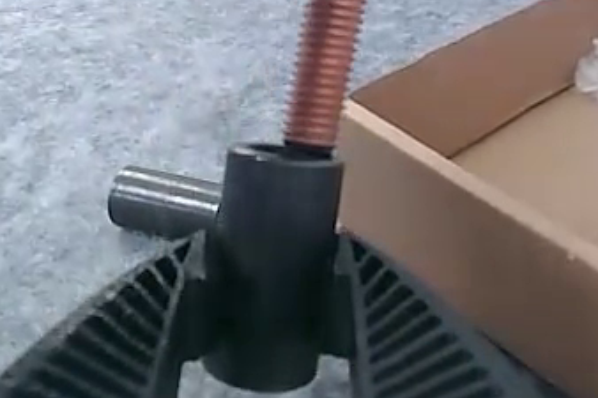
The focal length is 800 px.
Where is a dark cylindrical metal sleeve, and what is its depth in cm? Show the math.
Position in the image: (271, 244)
Endpoints: (249, 390), (285, 148)
Span in the image = √((285 - 249)² + (390 - 148)²) = 245 px
Actual span ≈ 3.5 cm
Depth = focal length · actual span / span in the image = 800 · 3.5 / 245 = 11.4 cm
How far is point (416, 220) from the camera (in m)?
0.179
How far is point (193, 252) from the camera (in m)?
0.117
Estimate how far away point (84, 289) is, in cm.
20.5
